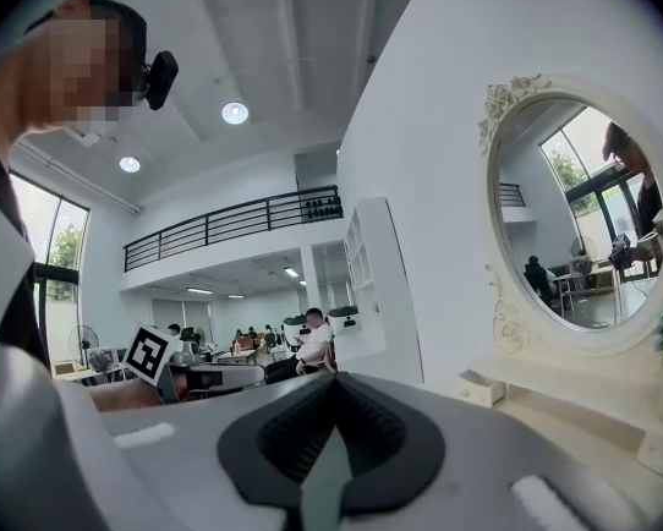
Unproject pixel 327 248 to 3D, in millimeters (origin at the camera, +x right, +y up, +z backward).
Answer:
(-92, 354, -3933)

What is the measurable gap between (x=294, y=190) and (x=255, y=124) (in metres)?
2.387

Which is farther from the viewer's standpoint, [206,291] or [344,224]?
[206,291]

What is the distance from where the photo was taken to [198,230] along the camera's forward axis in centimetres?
391.2

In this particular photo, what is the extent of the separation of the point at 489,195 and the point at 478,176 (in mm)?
72

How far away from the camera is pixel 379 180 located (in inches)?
58.91

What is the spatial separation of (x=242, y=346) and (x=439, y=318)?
6.636 metres

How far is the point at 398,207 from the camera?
49.13 inches

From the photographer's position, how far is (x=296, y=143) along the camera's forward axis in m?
4.331

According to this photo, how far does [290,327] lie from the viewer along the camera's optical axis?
2583 mm

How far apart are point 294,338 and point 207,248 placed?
9.603 feet

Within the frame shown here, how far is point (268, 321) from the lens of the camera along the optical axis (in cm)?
614.0

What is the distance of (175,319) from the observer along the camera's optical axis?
17.918ft

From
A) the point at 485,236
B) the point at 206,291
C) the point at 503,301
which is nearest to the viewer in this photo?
the point at 503,301

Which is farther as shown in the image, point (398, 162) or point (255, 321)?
point (255, 321)

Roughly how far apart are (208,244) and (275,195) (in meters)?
1.923

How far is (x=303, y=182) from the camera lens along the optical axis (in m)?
4.632

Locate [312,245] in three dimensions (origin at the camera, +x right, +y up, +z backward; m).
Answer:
(-0.374, 0.400, -3.628)

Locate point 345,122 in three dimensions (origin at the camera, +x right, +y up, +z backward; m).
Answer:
(0.355, 3.842, -4.347)

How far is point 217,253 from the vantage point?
3679 millimetres

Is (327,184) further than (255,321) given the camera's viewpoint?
No

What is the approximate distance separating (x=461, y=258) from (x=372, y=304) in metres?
1.129

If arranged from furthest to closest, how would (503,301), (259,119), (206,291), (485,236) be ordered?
(206,291)
(259,119)
(485,236)
(503,301)
